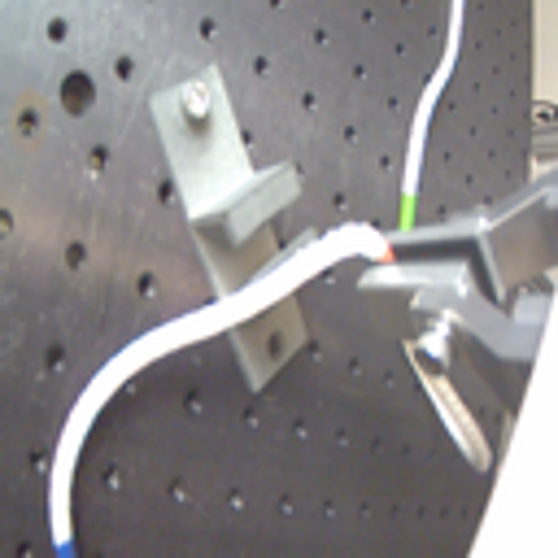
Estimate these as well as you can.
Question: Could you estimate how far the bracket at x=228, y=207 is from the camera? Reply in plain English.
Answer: Approximately 13.2 cm.

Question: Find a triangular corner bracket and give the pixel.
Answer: I'd need a view that shows the triangular corner bracket, and this one doesn't.

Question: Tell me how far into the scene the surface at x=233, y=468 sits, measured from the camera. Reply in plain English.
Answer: Estimated at 16.3 cm.

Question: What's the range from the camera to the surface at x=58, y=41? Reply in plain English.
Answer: It's 14.7 cm away.

